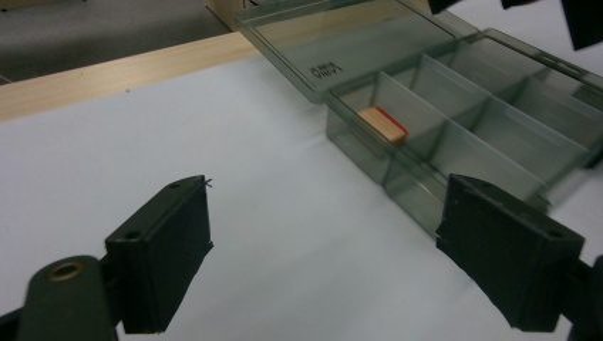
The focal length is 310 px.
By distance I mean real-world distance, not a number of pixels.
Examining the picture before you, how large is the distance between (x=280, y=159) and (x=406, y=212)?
3.64 inches

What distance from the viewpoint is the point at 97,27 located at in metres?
1.738

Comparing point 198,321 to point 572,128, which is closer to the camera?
point 198,321

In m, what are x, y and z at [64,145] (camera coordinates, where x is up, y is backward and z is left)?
(0.018, -0.221, 0.171)

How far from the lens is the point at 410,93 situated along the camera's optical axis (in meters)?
0.205

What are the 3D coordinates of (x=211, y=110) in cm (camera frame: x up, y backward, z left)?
(5.1, -25.6, 7.5)

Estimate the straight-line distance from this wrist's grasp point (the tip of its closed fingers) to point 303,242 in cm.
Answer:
7.7

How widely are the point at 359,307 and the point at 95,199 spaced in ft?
0.561

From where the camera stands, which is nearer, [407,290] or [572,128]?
[407,290]

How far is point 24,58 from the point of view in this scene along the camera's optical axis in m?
1.487

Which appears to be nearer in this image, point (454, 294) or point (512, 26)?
point (454, 294)

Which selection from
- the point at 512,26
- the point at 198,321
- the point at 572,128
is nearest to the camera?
the point at 198,321

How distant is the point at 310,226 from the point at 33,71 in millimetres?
1822

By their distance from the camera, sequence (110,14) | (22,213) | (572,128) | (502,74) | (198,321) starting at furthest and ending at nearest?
1. (110,14)
2. (502,74)
3. (572,128)
4. (22,213)
5. (198,321)

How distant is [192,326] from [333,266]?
78mm

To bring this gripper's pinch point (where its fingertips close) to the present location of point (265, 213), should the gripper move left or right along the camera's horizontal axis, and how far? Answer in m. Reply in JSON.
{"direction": "left", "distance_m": 0.032}

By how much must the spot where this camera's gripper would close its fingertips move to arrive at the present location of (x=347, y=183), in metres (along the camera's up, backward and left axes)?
(-0.001, -0.099, -0.022)

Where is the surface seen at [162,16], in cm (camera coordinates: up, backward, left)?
(95.4, -188.6, 85.2)

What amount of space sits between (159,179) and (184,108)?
0.248ft

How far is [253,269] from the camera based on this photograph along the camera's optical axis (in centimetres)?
16.9

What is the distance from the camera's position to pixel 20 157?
212mm

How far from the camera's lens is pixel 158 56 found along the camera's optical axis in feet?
1.136

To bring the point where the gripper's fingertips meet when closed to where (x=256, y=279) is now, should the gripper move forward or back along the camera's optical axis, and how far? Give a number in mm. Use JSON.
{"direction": "forward", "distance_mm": 52}

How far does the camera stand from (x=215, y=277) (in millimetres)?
165

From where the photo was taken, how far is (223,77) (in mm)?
287

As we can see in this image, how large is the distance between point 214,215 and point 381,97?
14.4 cm

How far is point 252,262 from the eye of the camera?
172 mm
